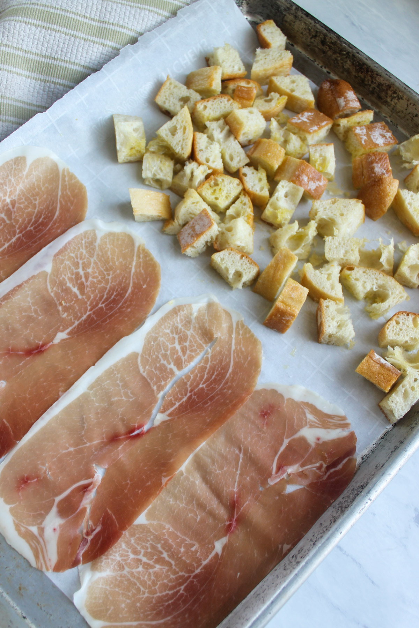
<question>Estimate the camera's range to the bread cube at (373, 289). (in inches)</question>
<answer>roughly 15.2 in</answer>
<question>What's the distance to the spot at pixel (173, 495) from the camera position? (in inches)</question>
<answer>roughly 13.6 in</answer>
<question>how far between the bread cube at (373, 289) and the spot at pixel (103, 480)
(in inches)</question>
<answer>roughly 7.9 in</answer>
